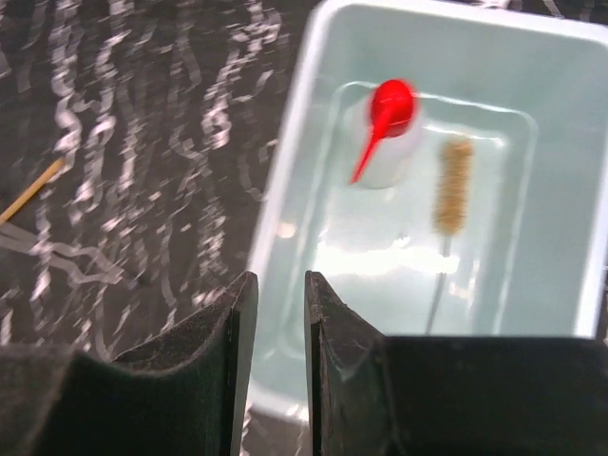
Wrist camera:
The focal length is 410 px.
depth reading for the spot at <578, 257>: 26 centimeters
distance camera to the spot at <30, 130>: 46 centimeters
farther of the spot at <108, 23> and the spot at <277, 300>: The spot at <108, 23>
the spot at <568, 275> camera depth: 27 centimeters
